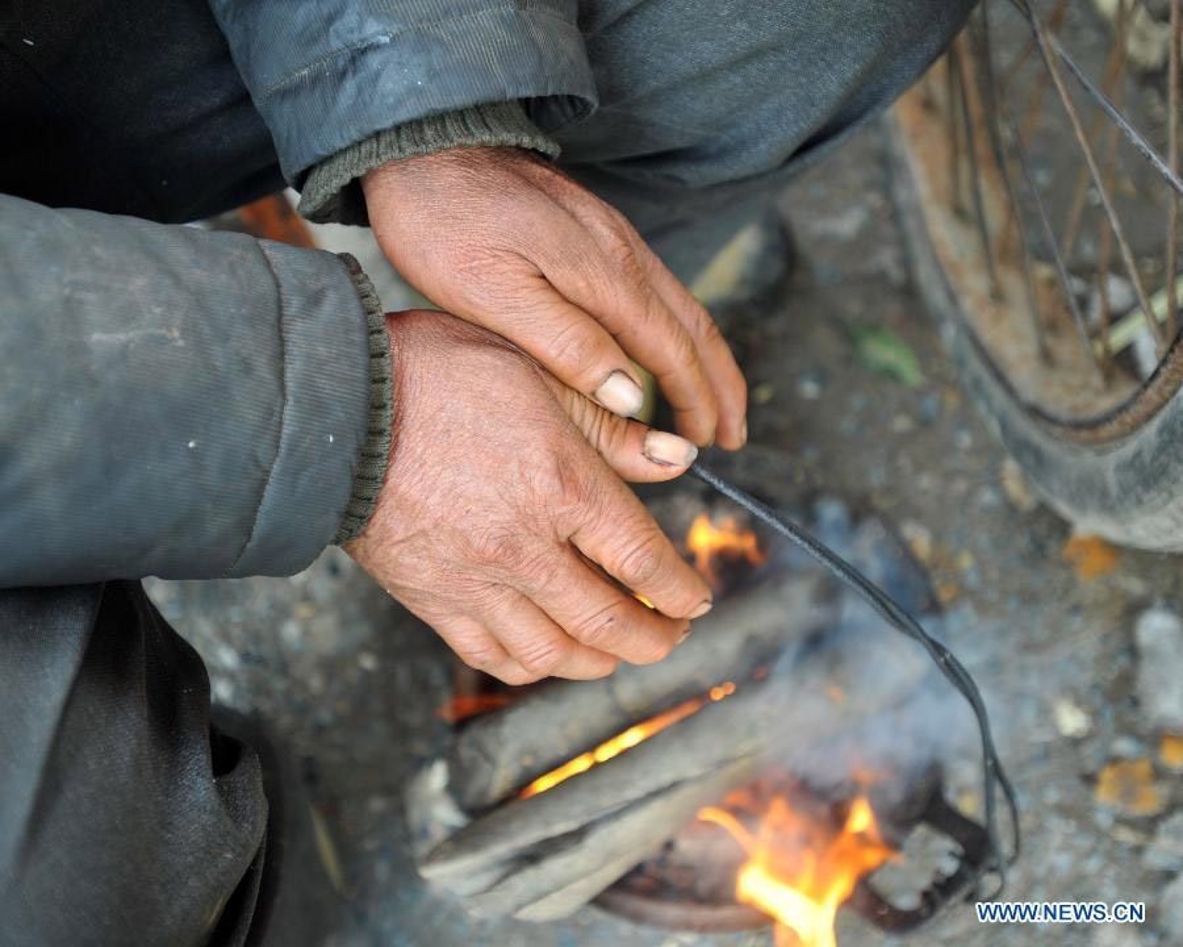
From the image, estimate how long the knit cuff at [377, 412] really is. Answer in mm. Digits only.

100

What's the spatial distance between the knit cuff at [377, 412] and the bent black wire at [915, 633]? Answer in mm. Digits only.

250

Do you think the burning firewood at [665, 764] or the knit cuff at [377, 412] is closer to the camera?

knit cuff

